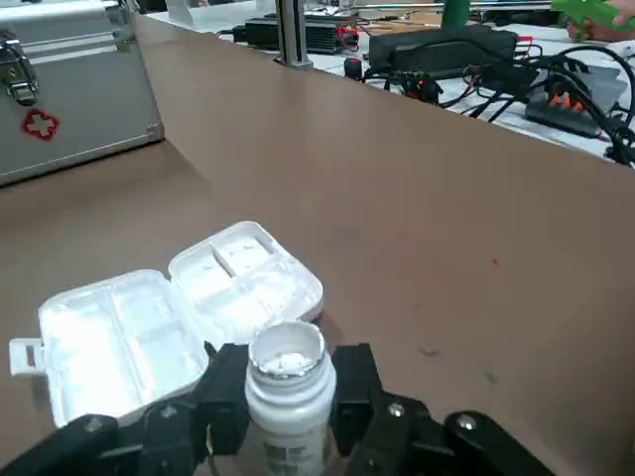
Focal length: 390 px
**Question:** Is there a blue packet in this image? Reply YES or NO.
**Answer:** NO

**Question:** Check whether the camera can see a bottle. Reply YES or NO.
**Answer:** YES

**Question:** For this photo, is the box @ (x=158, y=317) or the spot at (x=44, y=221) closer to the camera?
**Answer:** the box @ (x=158, y=317)

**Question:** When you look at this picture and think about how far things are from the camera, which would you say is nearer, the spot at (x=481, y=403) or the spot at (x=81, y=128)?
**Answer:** the spot at (x=481, y=403)

